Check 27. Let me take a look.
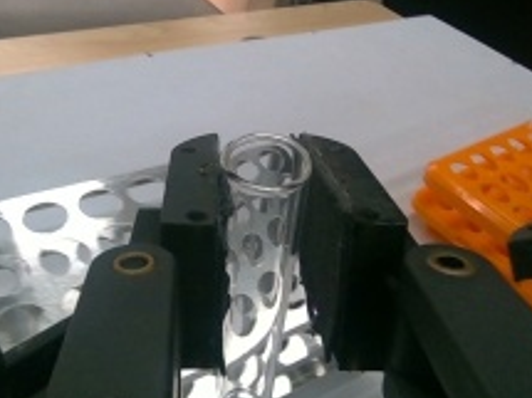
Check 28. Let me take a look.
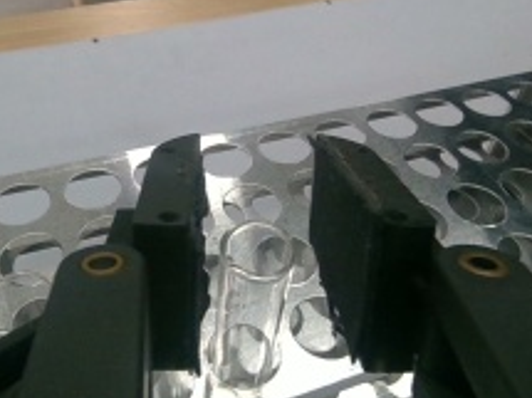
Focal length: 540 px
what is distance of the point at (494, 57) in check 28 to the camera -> 0.408 metres
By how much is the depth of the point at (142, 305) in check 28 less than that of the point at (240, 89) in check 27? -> 0.398 metres
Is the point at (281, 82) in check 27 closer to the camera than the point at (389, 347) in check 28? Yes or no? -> no
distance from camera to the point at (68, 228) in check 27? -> 0.208 metres
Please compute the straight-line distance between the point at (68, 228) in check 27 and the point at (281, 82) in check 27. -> 0.317 metres
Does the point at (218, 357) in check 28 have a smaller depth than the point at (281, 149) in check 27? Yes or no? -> no
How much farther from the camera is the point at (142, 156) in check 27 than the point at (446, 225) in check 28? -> 0.190 metres
